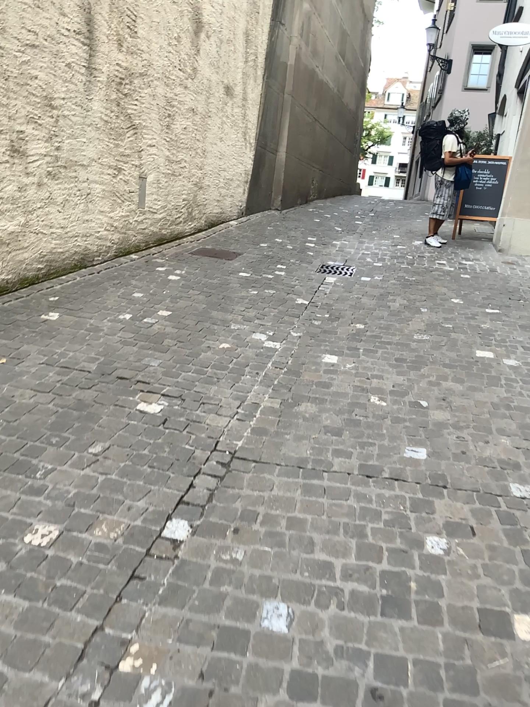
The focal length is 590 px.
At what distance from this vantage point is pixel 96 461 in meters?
2.39

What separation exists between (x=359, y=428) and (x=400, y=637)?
128 centimetres

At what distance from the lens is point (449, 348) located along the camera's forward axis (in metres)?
3.99

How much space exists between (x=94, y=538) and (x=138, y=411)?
921 mm

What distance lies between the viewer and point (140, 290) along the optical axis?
4668 millimetres

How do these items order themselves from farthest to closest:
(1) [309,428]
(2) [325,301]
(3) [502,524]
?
(2) [325,301]
(1) [309,428]
(3) [502,524]

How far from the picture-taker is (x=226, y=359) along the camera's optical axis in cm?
356

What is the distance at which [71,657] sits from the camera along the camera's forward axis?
1.55 metres

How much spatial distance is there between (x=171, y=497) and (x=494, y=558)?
3.82ft

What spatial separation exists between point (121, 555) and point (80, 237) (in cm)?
351

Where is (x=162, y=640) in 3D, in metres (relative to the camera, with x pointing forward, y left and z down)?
(1.62, 0.28, 0.81)

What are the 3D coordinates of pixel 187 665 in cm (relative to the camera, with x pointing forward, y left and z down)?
(155, 20, 84)

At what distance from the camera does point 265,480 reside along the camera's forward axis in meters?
2.39

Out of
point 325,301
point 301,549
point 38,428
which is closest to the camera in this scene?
point 301,549

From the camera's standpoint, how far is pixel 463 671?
62.0 inches

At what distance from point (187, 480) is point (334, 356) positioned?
1647mm

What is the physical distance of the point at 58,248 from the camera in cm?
462

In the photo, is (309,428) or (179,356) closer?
(309,428)

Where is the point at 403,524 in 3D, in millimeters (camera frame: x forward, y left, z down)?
(2148, -506, 651)

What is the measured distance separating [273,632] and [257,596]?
0.14m

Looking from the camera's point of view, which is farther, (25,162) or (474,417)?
(25,162)

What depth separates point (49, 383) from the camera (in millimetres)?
2986

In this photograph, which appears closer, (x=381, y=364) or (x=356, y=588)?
(x=356, y=588)
